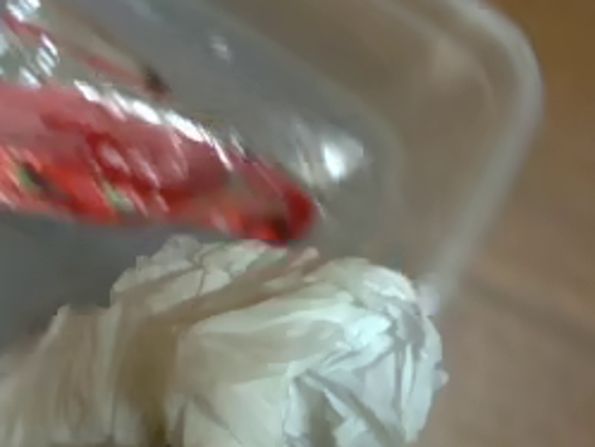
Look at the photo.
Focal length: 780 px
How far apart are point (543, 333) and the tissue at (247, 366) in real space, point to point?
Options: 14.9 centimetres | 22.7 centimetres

22.7 centimetres

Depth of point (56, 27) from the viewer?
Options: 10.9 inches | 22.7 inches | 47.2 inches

10.9 inches

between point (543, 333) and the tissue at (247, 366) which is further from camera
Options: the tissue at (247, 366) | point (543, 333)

point (543, 333)

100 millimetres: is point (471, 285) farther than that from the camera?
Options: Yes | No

Yes

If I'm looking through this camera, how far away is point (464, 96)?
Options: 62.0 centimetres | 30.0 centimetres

30.0 centimetres

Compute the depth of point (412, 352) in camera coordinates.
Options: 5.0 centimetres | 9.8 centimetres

9.8 centimetres

